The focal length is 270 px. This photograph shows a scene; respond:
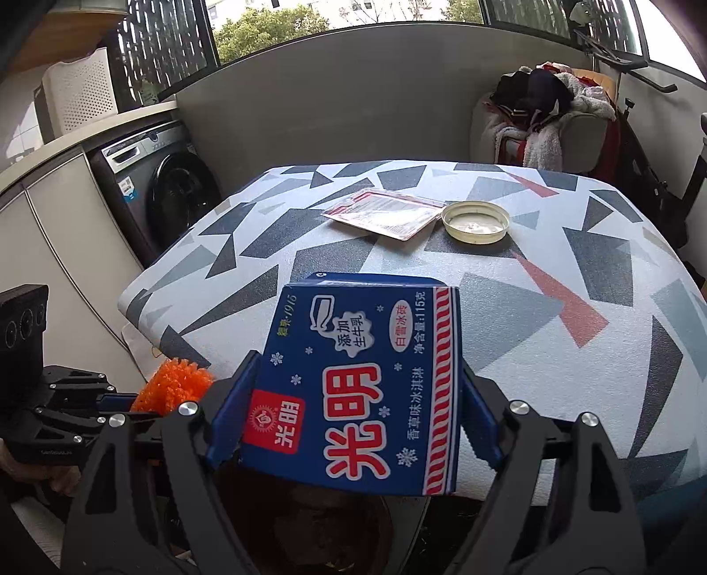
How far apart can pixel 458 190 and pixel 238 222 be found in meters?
0.41

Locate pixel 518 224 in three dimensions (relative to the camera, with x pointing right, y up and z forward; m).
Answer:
(0.219, 0.078, 0.306)

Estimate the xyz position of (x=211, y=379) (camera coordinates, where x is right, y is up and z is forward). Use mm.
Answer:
(-99, -67, 164)

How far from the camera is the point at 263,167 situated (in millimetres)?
1173

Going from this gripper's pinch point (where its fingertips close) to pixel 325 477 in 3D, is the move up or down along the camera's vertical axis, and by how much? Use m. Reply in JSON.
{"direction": "down", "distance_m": 0.029}

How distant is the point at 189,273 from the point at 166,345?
5.94 inches

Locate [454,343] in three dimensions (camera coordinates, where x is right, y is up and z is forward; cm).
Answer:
(3.7, -2.2, 9.4)

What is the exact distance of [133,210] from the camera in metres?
0.65

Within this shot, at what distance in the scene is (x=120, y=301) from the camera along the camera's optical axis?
0.39 metres

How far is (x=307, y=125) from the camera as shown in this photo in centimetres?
107.0

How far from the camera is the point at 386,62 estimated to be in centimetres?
89.0

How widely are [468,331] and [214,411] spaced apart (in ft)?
0.63

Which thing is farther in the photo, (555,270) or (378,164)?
(378,164)

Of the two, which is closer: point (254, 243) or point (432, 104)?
point (254, 243)

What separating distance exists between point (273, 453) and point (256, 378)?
0.03m

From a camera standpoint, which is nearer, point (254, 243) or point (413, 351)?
point (413, 351)

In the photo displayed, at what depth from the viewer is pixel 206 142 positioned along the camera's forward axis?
103.1 cm

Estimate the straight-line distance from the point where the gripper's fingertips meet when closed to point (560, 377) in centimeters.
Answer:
15.8

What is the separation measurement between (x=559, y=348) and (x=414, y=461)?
17.2 centimetres

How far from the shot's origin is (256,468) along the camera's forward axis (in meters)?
0.08

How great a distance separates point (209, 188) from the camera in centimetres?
107.3

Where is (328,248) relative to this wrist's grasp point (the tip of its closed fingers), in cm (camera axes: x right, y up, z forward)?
(-3.3, 8.1, 21.8)

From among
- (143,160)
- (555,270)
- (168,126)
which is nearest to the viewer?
(555,270)

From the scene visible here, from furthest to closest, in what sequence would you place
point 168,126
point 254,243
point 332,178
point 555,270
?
point 168,126, point 332,178, point 254,243, point 555,270

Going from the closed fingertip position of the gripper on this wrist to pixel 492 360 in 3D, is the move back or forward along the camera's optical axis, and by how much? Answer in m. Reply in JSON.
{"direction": "forward", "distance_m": 0.051}

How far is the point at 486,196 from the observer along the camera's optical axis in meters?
0.38

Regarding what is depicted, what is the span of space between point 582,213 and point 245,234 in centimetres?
55.9
